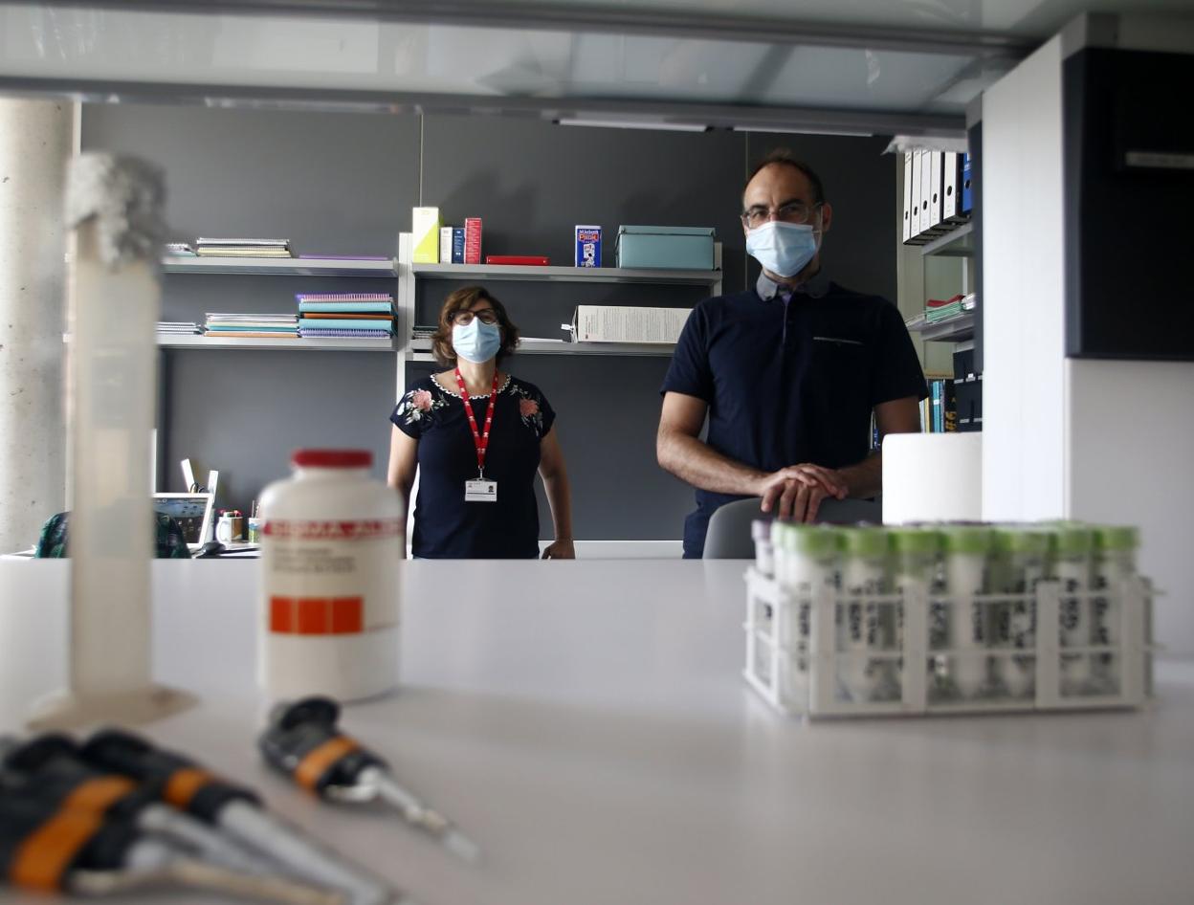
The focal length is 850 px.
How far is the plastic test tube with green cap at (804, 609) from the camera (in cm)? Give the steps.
Endpoints: (802, 525), (814, 715)
Real size ≈ 11.9 cm
Size in pixels = √((814 - 802)² + (715 - 525)²) = 190 px
Distance from the camera = focal length · real size / size in pixels = 850 · 11.9 / 190 = 53.2 cm
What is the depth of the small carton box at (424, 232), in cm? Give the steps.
Endpoints: (426, 206), (426, 264)
Real size ≈ 24.3 cm
Size in pixels = 264 - 206 = 58 px
Distance from the camera = focal length · real size / size in pixels = 850 · 24.3 / 58 = 356.1 cm
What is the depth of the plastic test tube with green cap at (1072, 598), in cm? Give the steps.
Endpoints: (1074, 523), (1070, 694)
Real size ≈ 11.3 cm
Size in pixels = √((1074 - 1070)² + (694 - 523)²) = 171 px
Distance from the camera = focal length · real size / size in pixels = 850 · 11.3 / 171 = 56.2 cm
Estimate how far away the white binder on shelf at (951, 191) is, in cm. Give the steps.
Endpoints: (953, 152), (953, 222)
Real size ≈ 26.7 cm
Size in pixels = 222 - 152 = 70 px
Distance from the camera = focal length · real size / size in pixels = 850 · 26.7 / 70 = 324.2 cm
